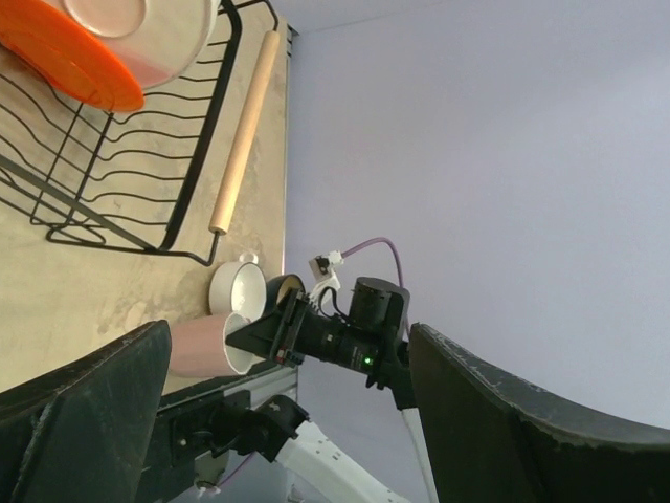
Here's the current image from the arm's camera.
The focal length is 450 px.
Of the two, the surface at x=378, y=74 and the surface at x=48, y=162, which is closest to the camera?
Answer:
surface at x=48, y=162
Checking: how far is the surface at x=550, y=286 from my camera right now (inches)? Number only.
Answer:
31.6
So how far away from us is the surface at x=651, y=57 in this picture (inches)? Number only.
Answer:
30.3
Which object, the surface at x=389, y=77 or the surface at x=248, y=118, has more distance to the camera?
Answer:
surface at x=389, y=77
Taking depth into account, what's the distance between the surface at x=248, y=118 and the surface at x=651, y=57 (inches)? Number only.
Answer:
27.9
depth of the surface at x=270, y=183
Report lengths in inches. Number only.
Answer:
35.0
How far is the surface at x=378, y=74 away from the surface at x=48, y=162 (inches)? Number only.
Answer:
27.2
